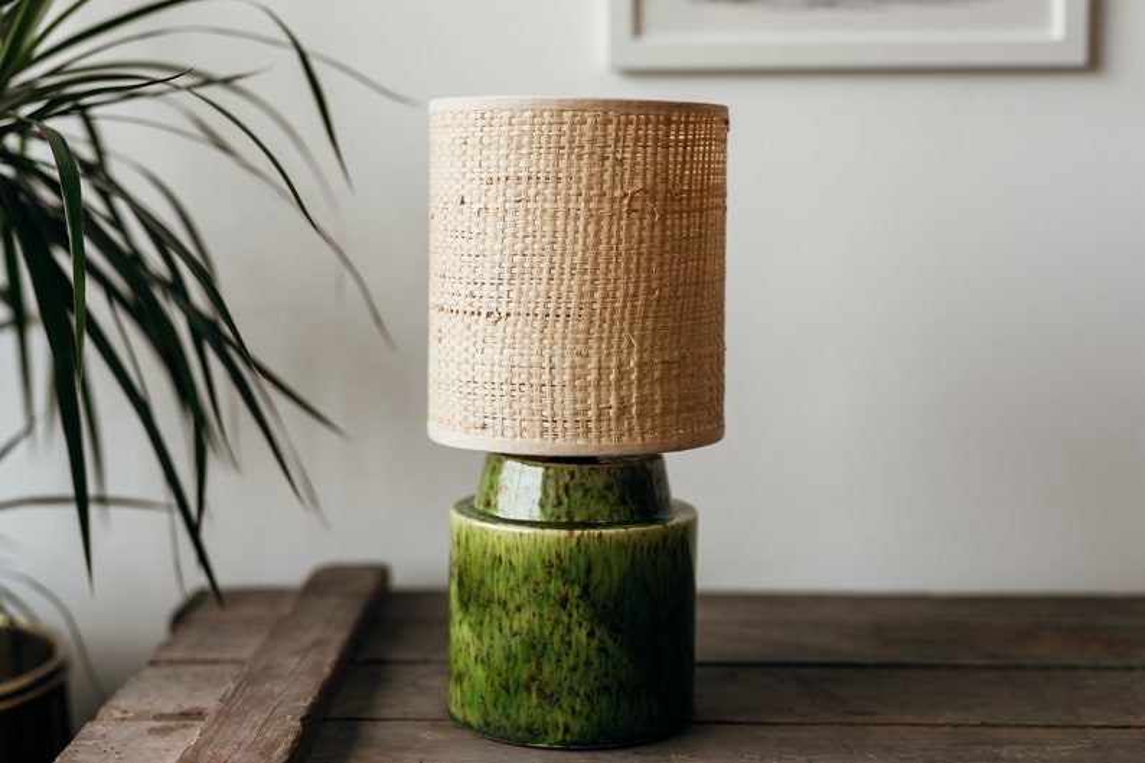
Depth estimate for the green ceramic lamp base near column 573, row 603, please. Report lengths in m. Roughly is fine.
approximately 1.02 m
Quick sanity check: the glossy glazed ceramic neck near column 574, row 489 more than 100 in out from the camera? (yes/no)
no
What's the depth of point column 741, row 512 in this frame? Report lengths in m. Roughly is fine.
approximately 1.36 m
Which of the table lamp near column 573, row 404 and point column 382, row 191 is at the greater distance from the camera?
point column 382, row 191
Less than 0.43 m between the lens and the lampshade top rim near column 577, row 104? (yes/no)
no
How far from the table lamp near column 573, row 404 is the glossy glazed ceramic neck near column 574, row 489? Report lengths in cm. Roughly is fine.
approximately 6 cm
